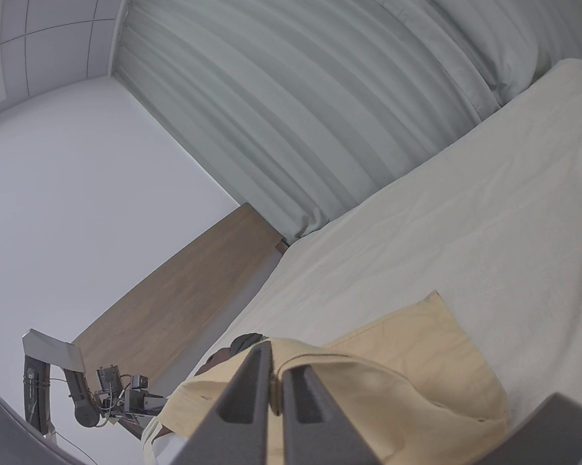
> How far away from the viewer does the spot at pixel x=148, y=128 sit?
Around 134.1 cm.
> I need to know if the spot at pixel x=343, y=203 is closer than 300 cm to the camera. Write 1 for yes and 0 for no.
1
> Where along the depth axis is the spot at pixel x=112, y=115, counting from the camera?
Around 118.3 cm.
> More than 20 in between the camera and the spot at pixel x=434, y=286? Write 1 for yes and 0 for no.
0
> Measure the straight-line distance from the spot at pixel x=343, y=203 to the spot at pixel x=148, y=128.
Around 163.3 cm.
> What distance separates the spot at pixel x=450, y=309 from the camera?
Around 25.4 cm.
